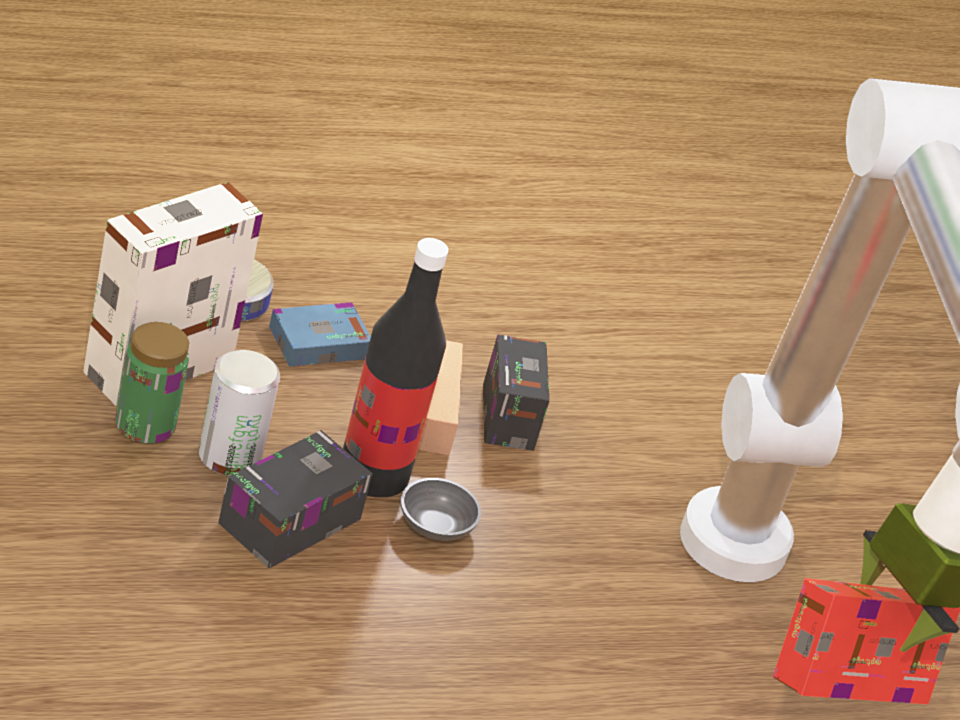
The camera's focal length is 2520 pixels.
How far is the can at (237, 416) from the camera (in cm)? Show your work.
Physical size ≈ 13.3 cm
Edges: (226, 475), (251, 351)
Size in pixels = √((251 − 226)² + (475 − 351)²) = 126 px
Depth = focal length × physical size / size in pixels = 2520 × 13.3 / 126 = 266.0 cm
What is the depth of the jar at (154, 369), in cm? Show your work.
Physical size ≈ 12.8 cm
Edges: (141, 442), (164, 322)
Size in pixels = √((164 − 141)² + (442 − 322)²) = 122 px
Depth = focal length × physical size / size in pixels = 2520 × 12.8 / 122 = 264.4 cm
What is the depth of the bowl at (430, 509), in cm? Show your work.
Physical size ≈ 8.1 cm
Edges: (402, 509), (480, 509)
Size in pixels = 480 − 402 = 78 px
Depth = focal length × physical size / size in pixels = 2520 × 8.1 / 78 = 261.7 cm
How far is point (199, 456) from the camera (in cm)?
259.1
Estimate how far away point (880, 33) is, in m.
3.588
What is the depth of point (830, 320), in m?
2.418
